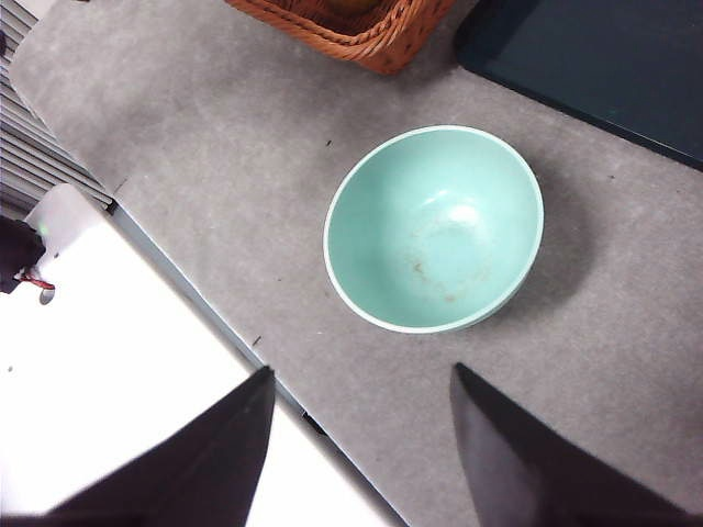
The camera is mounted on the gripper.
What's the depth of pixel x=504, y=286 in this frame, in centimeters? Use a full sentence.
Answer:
The z-distance from the camera to pixel x=504, y=286 is 27 centimeters.
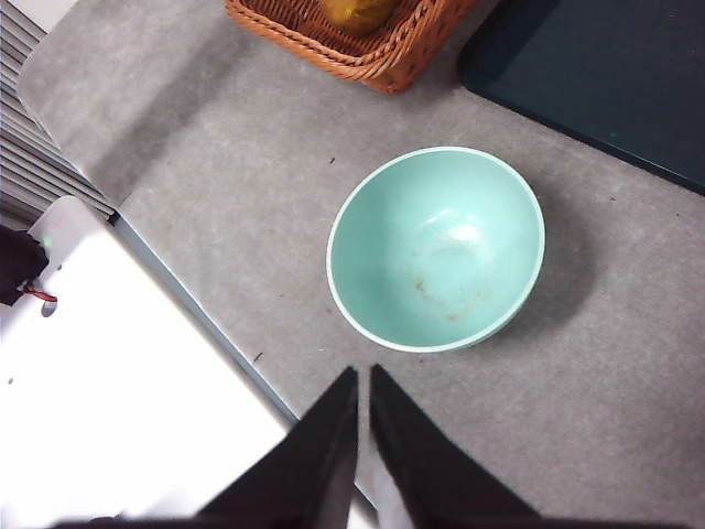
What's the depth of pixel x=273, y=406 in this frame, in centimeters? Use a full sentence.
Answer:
The z-distance from the camera to pixel x=273, y=406 is 33 centimeters.
